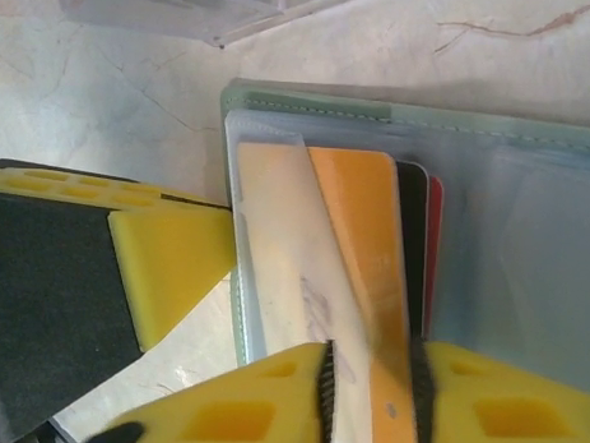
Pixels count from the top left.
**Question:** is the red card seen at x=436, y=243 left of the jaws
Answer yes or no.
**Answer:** No

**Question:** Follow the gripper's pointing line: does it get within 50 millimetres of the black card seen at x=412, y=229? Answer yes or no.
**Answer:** Yes

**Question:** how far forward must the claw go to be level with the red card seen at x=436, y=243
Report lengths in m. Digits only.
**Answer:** 0.015

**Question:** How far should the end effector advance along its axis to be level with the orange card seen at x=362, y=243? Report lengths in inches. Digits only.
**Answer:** 0.6

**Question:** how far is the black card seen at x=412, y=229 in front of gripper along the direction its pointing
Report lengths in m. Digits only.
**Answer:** 0.015

